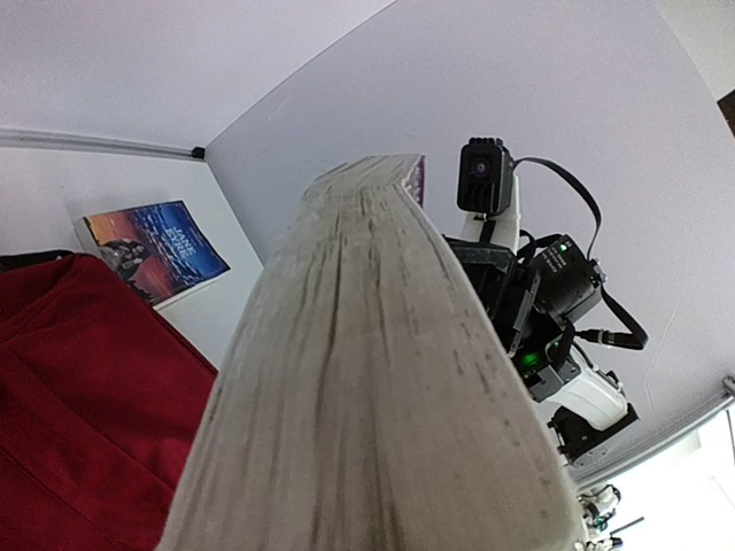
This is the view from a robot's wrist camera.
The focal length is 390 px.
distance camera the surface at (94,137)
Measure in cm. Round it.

Approximately 52 centimeters

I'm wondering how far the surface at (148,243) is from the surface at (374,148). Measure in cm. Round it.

Approximately 43 centimeters

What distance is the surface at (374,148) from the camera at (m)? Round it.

Approximately 0.70 meters

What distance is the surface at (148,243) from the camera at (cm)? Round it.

Approximately 48 centimeters

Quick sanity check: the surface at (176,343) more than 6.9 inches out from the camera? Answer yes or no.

Yes

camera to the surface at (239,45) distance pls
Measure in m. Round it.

Approximately 0.55 meters

